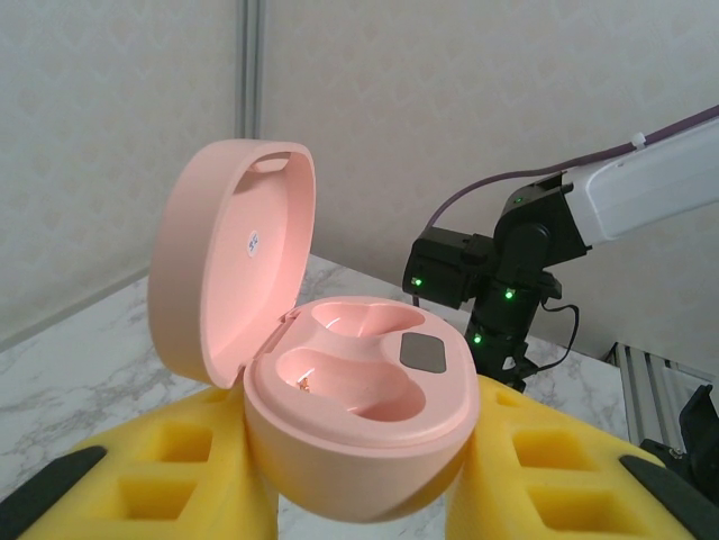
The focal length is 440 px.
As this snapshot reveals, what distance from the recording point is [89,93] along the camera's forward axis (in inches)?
21.04

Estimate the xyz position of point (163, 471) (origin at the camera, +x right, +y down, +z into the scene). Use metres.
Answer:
(-0.026, 0.027, 0.059)

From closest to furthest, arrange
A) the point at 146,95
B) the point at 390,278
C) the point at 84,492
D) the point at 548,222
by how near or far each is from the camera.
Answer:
the point at 84,492 < the point at 548,222 < the point at 146,95 < the point at 390,278

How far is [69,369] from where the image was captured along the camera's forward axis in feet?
1.65

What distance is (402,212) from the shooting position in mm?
790

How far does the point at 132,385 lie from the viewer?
0.50 m

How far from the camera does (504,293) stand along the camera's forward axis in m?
0.40

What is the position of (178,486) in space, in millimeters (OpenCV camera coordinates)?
(-23, 28, 57)

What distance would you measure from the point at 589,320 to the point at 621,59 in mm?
395

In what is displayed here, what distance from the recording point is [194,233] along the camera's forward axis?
66mm

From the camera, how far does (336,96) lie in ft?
2.46

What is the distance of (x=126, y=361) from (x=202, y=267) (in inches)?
21.13

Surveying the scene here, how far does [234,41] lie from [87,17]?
27.7 cm

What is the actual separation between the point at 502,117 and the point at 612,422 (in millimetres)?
449

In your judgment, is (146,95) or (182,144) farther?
(182,144)

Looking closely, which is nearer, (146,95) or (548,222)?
(548,222)

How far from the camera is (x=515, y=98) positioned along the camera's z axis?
64.0cm

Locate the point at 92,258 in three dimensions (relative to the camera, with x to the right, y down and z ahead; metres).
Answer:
(-0.377, -0.017, 0.626)

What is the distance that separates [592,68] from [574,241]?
370 millimetres

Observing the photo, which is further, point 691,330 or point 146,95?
point 691,330

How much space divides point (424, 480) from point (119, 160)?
2.183 feet

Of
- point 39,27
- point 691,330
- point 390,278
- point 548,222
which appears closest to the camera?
point 548,222

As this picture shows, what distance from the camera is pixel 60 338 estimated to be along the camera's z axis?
0.54 meters
